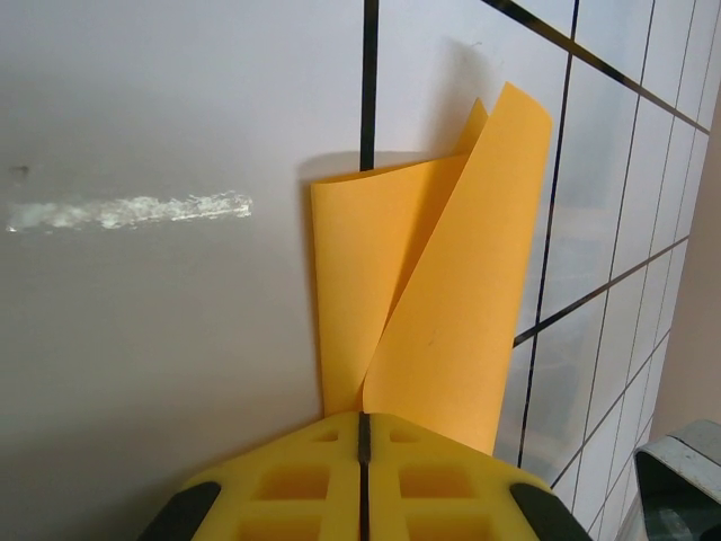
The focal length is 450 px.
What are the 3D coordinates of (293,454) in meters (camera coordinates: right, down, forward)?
(-0.010, 0.029, 0.071)

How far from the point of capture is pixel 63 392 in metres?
0.054

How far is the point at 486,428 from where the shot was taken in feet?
0.374

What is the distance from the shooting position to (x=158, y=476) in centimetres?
6.6

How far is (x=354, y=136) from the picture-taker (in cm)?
8.2

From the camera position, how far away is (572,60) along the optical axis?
0.151 metres

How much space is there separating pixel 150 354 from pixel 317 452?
3.0 cm

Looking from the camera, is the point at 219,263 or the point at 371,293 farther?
the point at 371,293

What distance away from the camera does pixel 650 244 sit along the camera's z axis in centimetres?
30.8

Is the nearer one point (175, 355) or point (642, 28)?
point (175, 355)

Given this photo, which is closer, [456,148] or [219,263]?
[219,263]

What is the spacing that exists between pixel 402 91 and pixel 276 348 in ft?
0.185

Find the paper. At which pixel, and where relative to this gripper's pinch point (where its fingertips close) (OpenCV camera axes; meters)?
(451, 293), offset (0.019, -0.030, 0.006)

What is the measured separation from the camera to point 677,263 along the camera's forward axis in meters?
0.424

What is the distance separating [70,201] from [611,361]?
0.306 meters

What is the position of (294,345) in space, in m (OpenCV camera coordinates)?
(-0.012, 0.013, 0.081)

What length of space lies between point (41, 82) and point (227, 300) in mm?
36

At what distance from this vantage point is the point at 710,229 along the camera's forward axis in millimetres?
503
